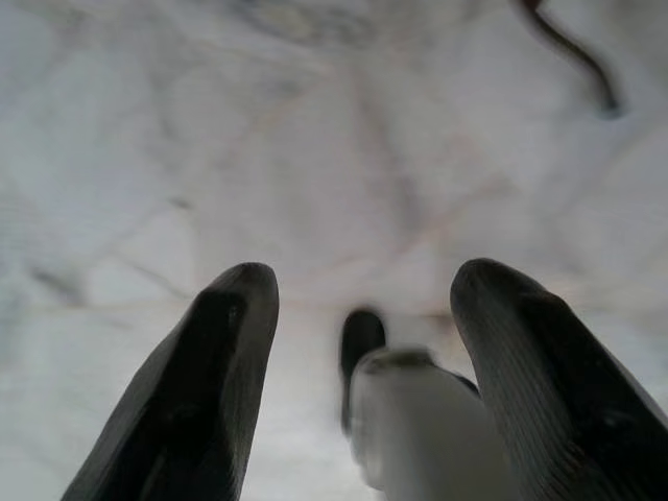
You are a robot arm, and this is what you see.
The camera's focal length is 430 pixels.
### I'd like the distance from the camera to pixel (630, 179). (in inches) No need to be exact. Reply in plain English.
The camera sees pixel (630, 179) at a depth of 29 inches.

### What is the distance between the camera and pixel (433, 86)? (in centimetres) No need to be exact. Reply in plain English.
The estimated depth of pixel (433, 86) from the camera is 75 centimetres.

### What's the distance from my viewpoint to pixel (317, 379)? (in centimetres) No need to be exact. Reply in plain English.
The range from the camera to pixel (317, 379) is 67 centimetres.

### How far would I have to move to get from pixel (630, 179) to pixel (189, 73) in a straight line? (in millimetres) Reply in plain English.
The direct distance between pixel (630, 179) and pixel (189, 73) works out to 804 millimetres.

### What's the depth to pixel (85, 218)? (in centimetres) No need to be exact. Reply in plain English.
The range from the camera to pixel (85, 218) is 74 centimetres.

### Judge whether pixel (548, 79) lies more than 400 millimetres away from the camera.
yes

